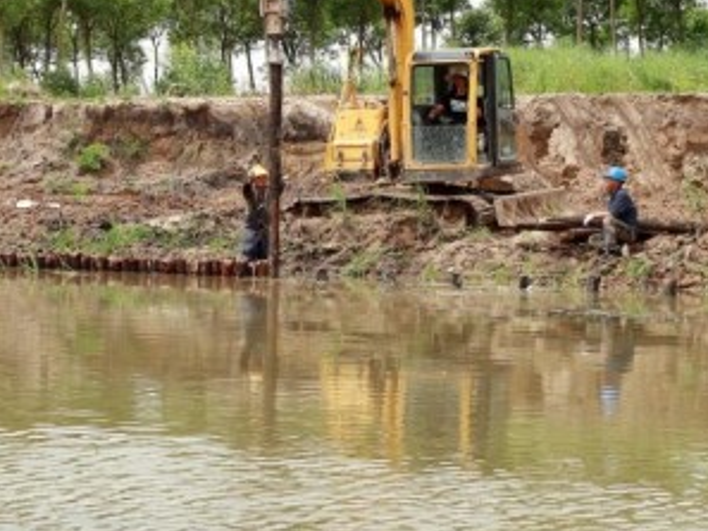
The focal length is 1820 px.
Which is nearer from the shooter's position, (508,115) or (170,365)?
(170,365)

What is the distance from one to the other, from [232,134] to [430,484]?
25.6 metres

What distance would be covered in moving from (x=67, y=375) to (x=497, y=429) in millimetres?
3797

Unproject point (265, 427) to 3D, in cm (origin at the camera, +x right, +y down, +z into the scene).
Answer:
(-54, 100, 1117)

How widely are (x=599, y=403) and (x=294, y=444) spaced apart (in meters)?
2.99

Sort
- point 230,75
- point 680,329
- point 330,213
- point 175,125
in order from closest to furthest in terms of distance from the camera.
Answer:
point 680,329
point 330,213
point 175,125
point 230,75

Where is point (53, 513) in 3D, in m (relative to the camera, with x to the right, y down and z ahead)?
(-1.38, 1.14, 8.39)

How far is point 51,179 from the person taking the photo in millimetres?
33943

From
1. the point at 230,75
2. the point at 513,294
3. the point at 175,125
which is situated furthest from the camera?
the point at 230,75

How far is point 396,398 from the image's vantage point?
12772mm

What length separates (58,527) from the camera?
808cm

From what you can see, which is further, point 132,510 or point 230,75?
point 230,75

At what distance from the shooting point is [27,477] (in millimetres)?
9253

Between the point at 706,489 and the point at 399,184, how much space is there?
1963cm

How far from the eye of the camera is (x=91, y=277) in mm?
26542

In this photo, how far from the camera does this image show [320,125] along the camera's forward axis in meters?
33.8

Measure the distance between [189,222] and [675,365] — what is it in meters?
15.7

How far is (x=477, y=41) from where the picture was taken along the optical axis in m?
57.5

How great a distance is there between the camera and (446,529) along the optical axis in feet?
27.0

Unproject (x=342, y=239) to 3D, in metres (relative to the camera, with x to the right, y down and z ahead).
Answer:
(-0.18, -0.41, 28.07)

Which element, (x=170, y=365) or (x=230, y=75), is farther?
(x=230, y=75)

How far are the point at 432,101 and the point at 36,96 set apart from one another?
1264 centimetres

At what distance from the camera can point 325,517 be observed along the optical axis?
27.5 feet
